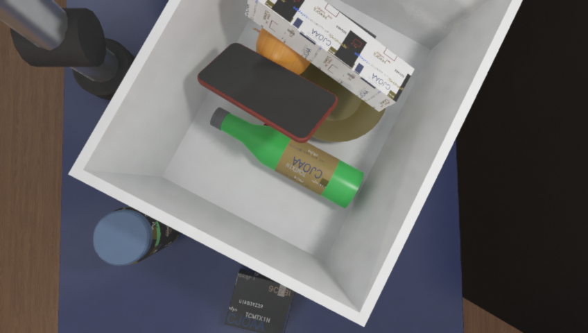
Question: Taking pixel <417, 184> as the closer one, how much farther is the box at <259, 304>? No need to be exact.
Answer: 16 cm

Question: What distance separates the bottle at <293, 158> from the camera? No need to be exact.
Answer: 47 cm

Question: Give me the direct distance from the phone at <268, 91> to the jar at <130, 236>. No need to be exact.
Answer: 23 cm

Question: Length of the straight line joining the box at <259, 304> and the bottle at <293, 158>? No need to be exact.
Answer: 22 cm

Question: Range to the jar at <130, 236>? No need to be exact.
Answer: 39 cm

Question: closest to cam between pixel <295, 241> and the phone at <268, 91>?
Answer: The phone at <268, 91>

